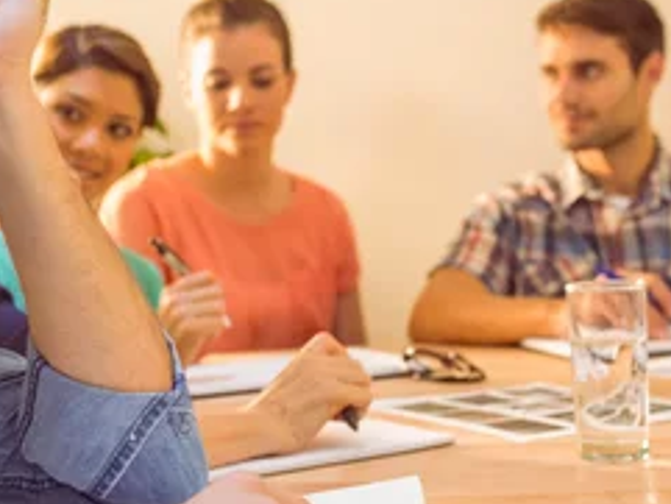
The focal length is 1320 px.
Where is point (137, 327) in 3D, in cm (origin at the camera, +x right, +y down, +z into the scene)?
(-16, 6, 109)

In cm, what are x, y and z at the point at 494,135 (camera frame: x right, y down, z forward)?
(46, -34, 381)

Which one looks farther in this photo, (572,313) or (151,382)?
(572,313)

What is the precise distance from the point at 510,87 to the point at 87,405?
2.90 meters

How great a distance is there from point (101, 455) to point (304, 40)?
9.71 feet

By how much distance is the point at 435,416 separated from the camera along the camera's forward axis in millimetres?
1533

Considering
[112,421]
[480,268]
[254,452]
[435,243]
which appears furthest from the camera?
[435,243]

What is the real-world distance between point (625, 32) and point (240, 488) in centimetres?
236

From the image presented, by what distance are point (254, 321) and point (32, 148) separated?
1.79 meters

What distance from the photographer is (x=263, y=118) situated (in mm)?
3010

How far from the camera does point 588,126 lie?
9.70 feet

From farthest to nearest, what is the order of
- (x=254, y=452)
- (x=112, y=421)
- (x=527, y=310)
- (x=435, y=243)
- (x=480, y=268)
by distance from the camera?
(x=435, y=243), (x=480, y=268), (x=527, y=310), (x=254, y=452), (x=112, y=421)

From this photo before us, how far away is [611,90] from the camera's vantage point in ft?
9.75

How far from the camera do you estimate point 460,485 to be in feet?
3.76

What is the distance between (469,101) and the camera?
12.5 feet

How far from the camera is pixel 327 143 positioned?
389cm

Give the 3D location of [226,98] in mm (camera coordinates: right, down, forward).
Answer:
(-248, -349, 2978)

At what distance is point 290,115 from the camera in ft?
12.8

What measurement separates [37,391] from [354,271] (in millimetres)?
2159

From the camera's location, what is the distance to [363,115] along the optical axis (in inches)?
152

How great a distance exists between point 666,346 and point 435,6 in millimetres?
2023

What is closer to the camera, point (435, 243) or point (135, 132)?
point (135, 132)
